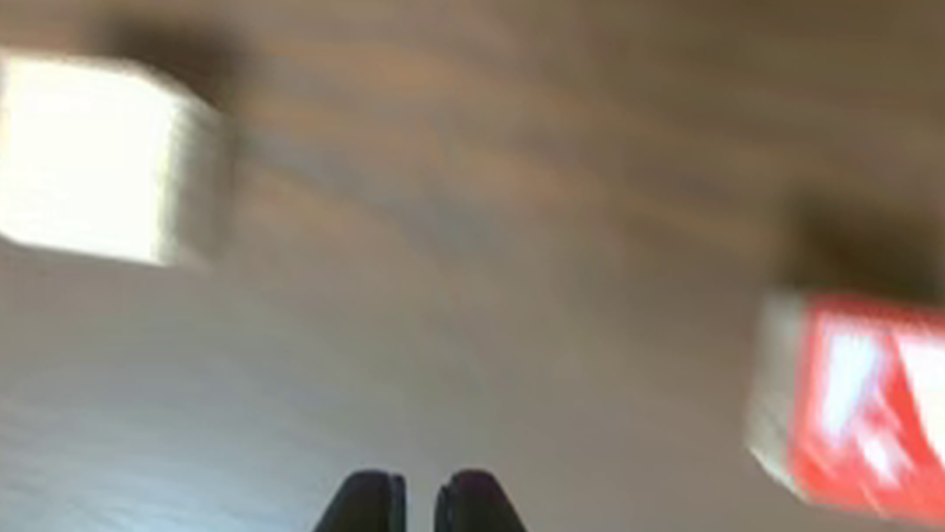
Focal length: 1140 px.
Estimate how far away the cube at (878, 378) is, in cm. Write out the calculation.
Actual span: about 3.2 cm
Edge pixels: (862, 508), (888, 307)
Span in pixels = sqrt((888 - 862)^2 + (508 - 307)^2) = 203 px
Depth = focal length * actual span / span in pixels = 1140 * 3.2 / 203 = 18.0 cm
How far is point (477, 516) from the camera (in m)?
0.083
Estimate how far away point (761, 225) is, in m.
0.215
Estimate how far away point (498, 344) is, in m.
0.217
